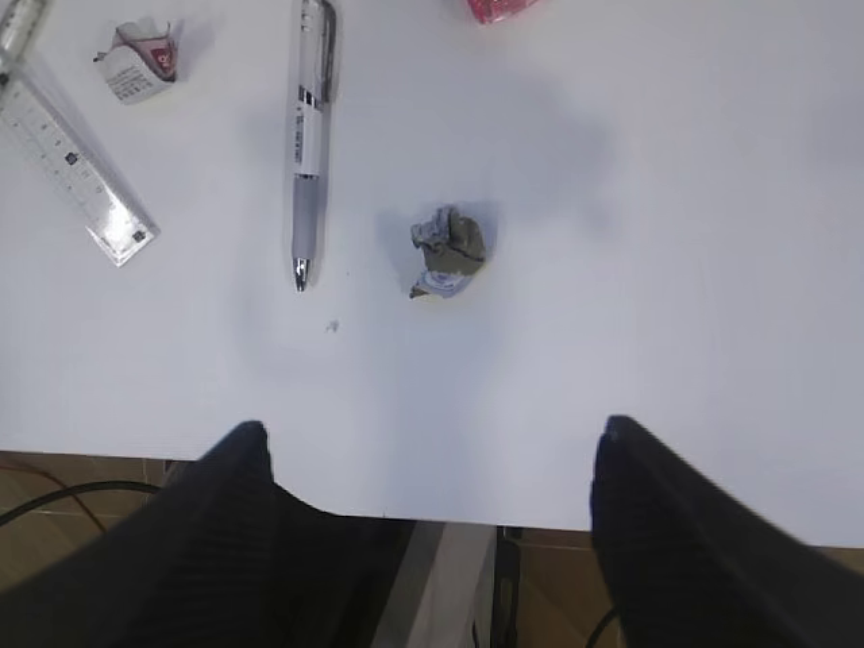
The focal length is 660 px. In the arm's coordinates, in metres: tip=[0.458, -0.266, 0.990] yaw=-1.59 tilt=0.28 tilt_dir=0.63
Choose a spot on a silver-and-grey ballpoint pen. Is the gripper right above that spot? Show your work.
Silver-and-grey ballpoint pen: pixel (307, 209)
Going straight down, the gripper lands at: (493, 268)
Error right in the image ~ -0.089 m
Error up in the image ~ 0.026 m
Image right, in the arm's axes = (cos(yaw), sin(yaw)) = (cos(-1.59), sin(-1.59)) = (-0.019, -1.000)
Image up, in the arm's axes = (-sin(yaw), cos(yaw)) = (1.000, -0.019)
Move = error right * image right + error up * image up = -0.089 * (-0.019, -1.000) + 0.026 * (1.000, -0.019) = (0.028, 0.089) m
New position = tip + move = (0.458, -0.266) + (0.028, 0.089) = (0.486, -0.177) m
Distance to move = sqrt(0.028**2 + 0.089**2) = 0.093 m
Lined up (within 0.02 m)? 0.093 >= 0.02, so no
